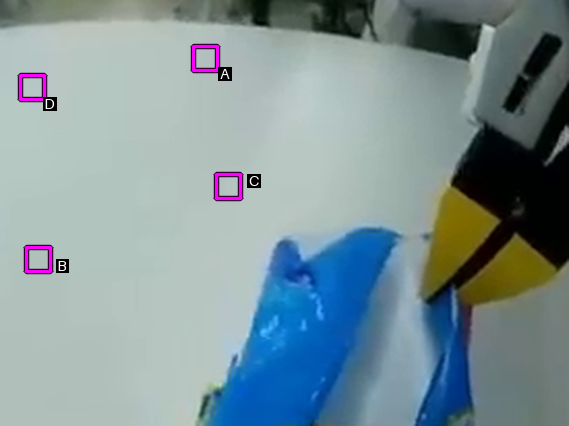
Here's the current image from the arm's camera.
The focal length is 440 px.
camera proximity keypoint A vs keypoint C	keypoint C
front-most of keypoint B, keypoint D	keypoint B
